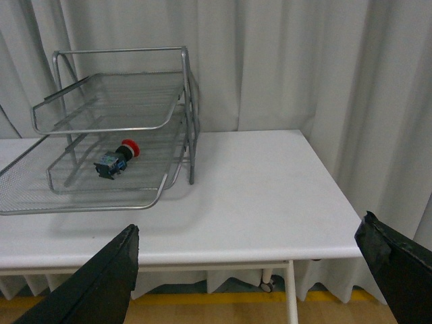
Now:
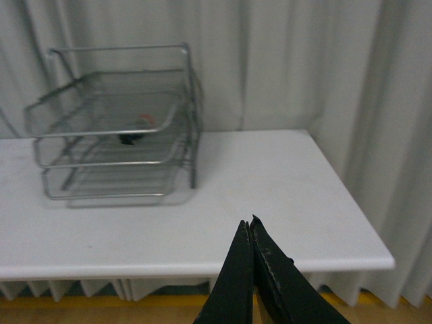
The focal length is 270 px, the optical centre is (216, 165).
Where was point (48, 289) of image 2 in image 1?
[47, 288]
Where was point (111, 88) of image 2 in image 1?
[112, 89]
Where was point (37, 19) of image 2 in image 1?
[42, 23]
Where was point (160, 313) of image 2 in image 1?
[159, 311]
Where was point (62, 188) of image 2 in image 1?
[65, 184]
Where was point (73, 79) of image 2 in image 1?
[76, 81]
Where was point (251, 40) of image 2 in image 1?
[246, 44]
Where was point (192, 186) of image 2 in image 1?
[191, 182]
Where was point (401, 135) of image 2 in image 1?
[390, 134]
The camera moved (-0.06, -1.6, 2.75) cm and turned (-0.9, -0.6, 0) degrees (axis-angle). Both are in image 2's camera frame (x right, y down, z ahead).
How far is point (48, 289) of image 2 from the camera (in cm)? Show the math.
Match in image 1: (47, 288)
Lens distortion: small
Without the rotation = (47, 288) rotated by (0.9, 0.6, 0) degrees = (52, 282)
Parallax in y = 282 − 289 = -7 px, too small to triangulate
Depth ≈ 113.4 cm
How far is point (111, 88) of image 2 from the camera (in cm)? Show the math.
Match in image 1: (112, 89)
Lens distortion: small
Without the rotation = (112, 89) rotated by (0.9, 0.6, 0) degrees = (115, 85)
Parallax in x = 115 − 111 = 4 px, too small to triangulate
Depth ≈ 69.2 cm
